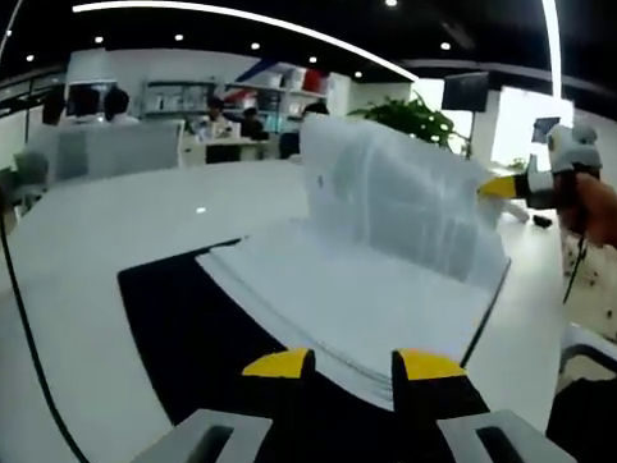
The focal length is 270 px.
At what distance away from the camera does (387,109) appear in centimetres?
77.1

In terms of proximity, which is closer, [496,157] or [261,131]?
[261,131]

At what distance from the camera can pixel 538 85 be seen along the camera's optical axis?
3.14 m

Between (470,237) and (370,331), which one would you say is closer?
(370,331)

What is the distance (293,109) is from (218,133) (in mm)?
2560

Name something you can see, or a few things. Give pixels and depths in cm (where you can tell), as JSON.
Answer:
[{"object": "white bench", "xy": [94, 246]}, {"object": "bound document", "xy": [311, 310], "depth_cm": 23.8}]

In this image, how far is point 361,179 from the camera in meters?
0.35

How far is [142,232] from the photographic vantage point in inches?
14.79

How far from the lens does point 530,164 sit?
2154 mm

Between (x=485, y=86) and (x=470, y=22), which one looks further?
(x=470, y=22)

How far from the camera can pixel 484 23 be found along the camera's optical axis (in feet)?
7.87

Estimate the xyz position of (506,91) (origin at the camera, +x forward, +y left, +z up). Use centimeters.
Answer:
(366.3, -365.9, 278.2)

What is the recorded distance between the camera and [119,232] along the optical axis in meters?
0.37

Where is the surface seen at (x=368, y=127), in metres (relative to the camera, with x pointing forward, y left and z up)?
(0.335, -0.075, 0.139)

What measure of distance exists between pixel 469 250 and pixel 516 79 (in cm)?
567.2

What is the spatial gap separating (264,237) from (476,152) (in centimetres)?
522.2

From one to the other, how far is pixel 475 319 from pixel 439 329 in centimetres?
4.9

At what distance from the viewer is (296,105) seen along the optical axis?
17.318ft
